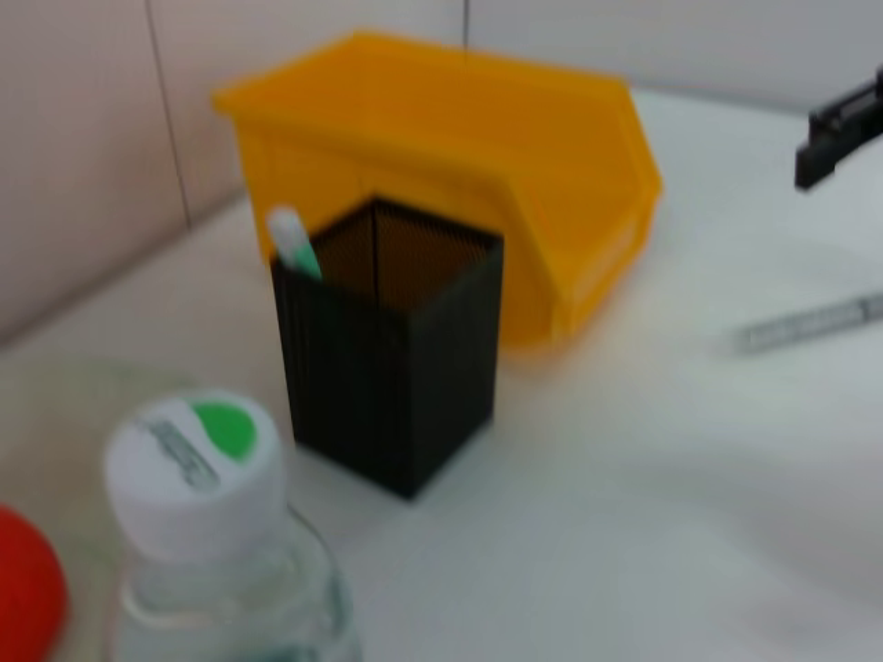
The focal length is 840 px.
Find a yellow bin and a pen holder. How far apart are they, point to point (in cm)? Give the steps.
Yellow bin: pixel (442, 166), depth: about 39.9 cm
Pen holder: pixel (393, 345), depth: about 32.4 cm
Difference across the image: about 8.7 cm
Depth difference = 39.9 - 32.4 = 7.5 cm
Distance = sqrt(difference across the image^2 + depth difference^2) = sqrt(8.7^2 + 7.5^2) = 11.5 cm
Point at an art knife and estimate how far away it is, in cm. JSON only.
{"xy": [806, 324], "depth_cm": 47.0}
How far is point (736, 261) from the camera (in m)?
0.55
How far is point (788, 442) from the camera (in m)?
0.41
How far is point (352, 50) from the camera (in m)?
0.54
